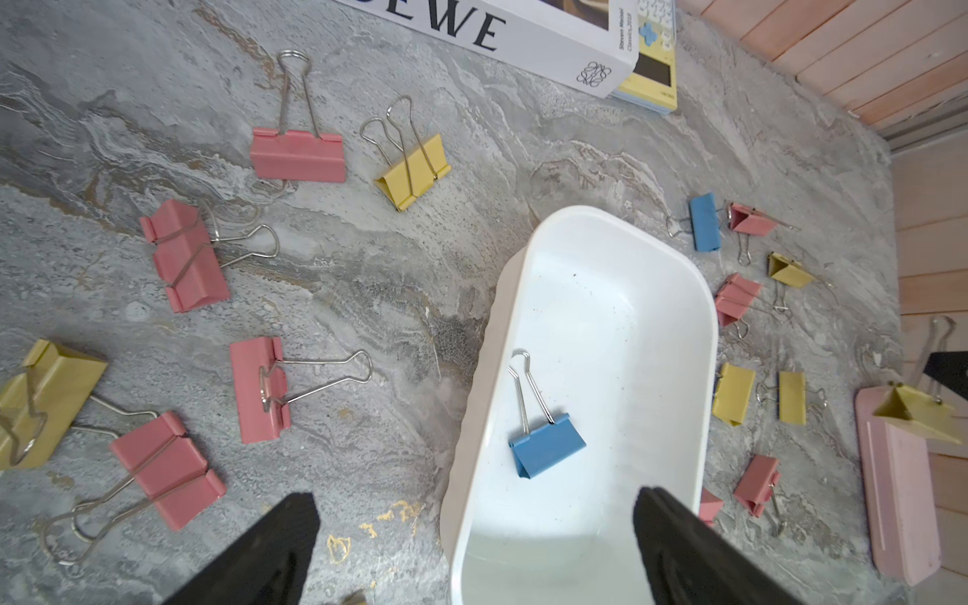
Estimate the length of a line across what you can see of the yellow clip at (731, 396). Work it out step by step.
Actual span: about 5.1 cm
Endpoints: (725, 421), (740, 367)
Apparent span = sqrt((740 - 725)^2 + (421 - 367)^2) = 56 px
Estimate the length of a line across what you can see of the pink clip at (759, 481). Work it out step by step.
Actual span: about 5.2 cm
Endpoints: (745, 507), (773, 458)
Apparent span = sqrt((773 - 745)^2 + (507 - 458)^2) = 56 px
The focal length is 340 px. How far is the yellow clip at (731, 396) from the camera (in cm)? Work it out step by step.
Distance = focal length * actual span / apparent span = 340 * 5.1 / 56 = 31.0 cm
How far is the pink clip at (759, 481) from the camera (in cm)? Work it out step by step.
Distance = focal length * actual span / apparent span = 340 * 5.2 / 56 = 31.6 cm
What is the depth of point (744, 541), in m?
0.327
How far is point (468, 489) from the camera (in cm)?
16.9
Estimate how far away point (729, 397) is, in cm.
31.8
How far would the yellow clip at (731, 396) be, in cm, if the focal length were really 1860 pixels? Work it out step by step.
Distance = focal length * actual span / apparent span = 1860 * 5.1 / 56 = 169.4 cm
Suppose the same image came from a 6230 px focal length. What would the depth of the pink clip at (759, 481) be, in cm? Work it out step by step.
Distance = focal length * actual span / apparent span = 6230 * 5.2 / 56 = 578.5 cm
